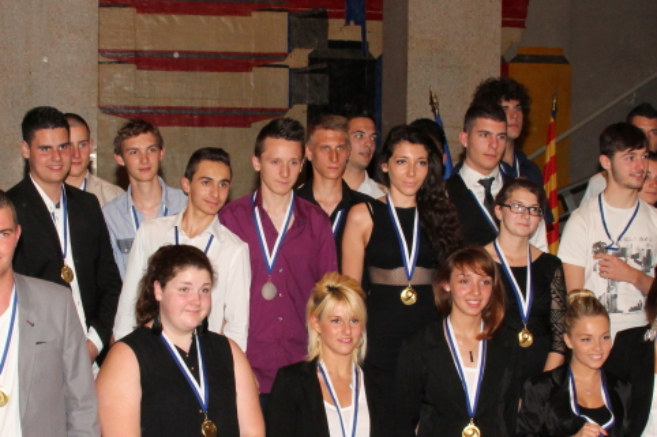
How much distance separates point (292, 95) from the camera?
938 cm

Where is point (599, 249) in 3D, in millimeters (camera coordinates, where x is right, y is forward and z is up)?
(1135, 4248, -136)

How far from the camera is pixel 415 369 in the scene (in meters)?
3.51

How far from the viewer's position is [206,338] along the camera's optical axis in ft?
10.6

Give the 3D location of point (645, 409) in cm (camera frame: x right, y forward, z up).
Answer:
(117, 368, -71)

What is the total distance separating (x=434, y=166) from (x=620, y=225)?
2.78ft

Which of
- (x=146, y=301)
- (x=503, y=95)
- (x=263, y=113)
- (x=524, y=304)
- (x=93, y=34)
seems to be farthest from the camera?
(x=263, y=113)

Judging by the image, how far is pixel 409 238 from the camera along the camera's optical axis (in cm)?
407

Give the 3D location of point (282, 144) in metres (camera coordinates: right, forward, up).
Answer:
(-0.19, 4.03, 0.29)

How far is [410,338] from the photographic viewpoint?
3564mm

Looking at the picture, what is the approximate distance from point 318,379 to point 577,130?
7.25 meters

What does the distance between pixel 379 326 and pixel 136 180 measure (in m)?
1.40

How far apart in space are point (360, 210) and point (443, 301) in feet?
2.09

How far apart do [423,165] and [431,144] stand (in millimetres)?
105

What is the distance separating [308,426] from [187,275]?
660 mm

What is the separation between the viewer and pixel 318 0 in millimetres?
9478

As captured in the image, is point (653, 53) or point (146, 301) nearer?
point (146, 301)

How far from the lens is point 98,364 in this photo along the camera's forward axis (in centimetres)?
433

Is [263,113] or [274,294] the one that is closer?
[274,294]

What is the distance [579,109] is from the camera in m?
10.0

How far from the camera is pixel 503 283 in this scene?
3828 mm

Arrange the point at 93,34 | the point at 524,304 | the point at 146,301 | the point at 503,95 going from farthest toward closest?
the point at 93,34
the point at 503,95
the point at 524,304
the point at 146,301

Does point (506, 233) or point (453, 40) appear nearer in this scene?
point (506, 233)
